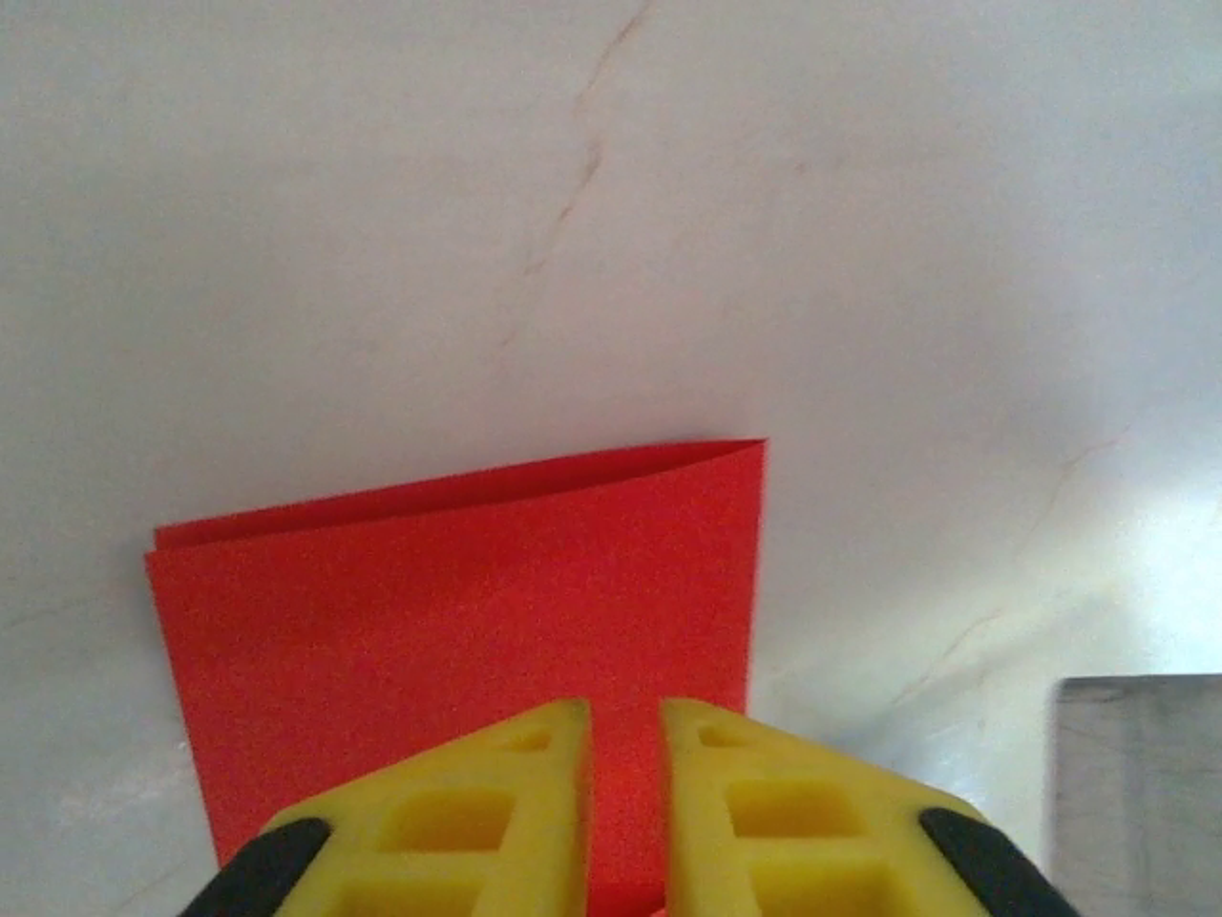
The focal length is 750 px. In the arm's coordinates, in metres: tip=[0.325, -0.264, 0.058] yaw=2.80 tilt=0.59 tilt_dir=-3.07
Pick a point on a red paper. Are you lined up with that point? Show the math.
Red paper: pixel (350, 631)
Going straight down, the gripper lands at: (501, 621)
Gap right in the image ~ -0.025 m
Gap up in the image ~ 0.005 m
Image right, in the arm's axes = (cos(yaw), sin(yaw)) = (cos(2.80), sin(2.80)) = (-0.942, 0.335)
Image up, in the arm's axes = (-sin(yaw), cos(yaw)) = (-0.335, -0.942)
Move = gap right * image right + gap up * image up = -0.025 * (-0.942, 0.335) + 0.005 * (-0.335, -0.942) = (0.022, -0.013) m
New position = tip + move = (0.325, -0.264) + (0.022, -0.013) = (0.347, -0.277) m
Length of the move = sqrt(0.022**2 + (-0.013)**2) = 0.026 m
Lined up (within 0.02 m)? 0.026 >= 0.02, so no
